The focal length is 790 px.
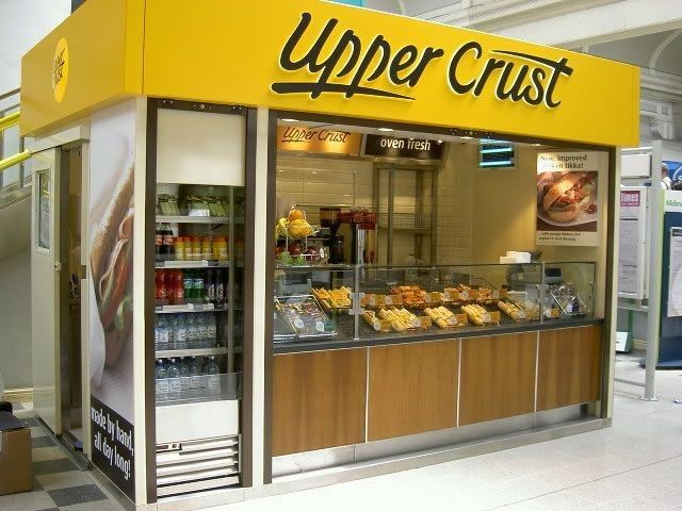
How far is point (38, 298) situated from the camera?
6195mm

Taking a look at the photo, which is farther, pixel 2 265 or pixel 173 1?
pixel 2 265

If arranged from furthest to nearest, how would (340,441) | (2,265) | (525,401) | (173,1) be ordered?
(2,265) → (525,401) → (340,441) → (173,1)

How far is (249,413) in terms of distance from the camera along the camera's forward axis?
4695 millimetres

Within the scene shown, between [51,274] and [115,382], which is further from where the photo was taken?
[51,274]

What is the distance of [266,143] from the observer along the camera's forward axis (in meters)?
4.68

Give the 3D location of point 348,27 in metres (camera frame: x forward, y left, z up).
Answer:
(4.85, -0.05, 1.40)

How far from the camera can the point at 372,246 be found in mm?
9102

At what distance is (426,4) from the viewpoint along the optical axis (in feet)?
30.9

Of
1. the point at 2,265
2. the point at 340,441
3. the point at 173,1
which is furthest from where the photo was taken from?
the point at 2,265

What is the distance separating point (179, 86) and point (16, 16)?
240 inches

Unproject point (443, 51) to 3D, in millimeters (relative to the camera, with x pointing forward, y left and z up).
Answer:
(5312, -691, 1371)

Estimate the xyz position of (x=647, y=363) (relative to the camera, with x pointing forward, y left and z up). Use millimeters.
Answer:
(7727, -2994, -1057)

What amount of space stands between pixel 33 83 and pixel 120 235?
2276mm

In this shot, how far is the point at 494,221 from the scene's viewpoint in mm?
8773

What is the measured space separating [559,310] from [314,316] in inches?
93.4

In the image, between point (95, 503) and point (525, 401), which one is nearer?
point (95, 503)

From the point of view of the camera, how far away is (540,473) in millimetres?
5340

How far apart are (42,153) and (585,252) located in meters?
4.50

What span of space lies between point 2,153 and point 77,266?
236 centimetres

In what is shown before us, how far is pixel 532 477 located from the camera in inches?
207

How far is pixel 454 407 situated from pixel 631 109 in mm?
2931

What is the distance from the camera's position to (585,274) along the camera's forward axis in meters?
6.64
